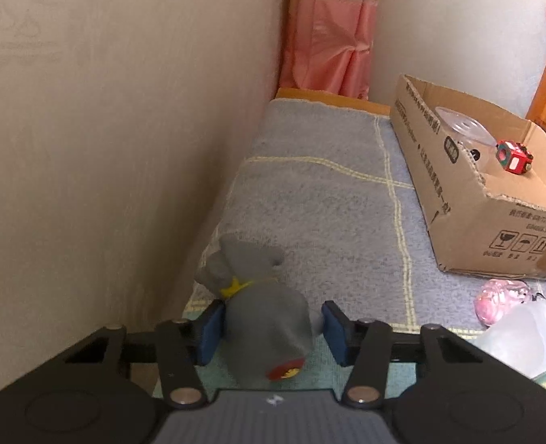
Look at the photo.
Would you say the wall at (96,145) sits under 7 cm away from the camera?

no

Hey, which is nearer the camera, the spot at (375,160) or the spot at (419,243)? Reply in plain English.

In the comparison between the spot at (375,160) and the spot at (419,243), the closer to the camera is the spot at (419,243).

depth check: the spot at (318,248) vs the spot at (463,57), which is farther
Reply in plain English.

In terms of distance to the camera, between the spot at (318,248) and the spot at (463,57) the larger belongs to the spot at (463,57).

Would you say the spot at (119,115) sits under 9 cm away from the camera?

no

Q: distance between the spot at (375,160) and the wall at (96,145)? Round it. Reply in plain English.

The distance separating the spot at (375,160) and the wall at (96,145) is roughly 25 cm.

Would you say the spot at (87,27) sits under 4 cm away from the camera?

no

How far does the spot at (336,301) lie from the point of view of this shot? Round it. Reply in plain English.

In this image, the depth of the spot at (336,301) is roughly 18 cm.

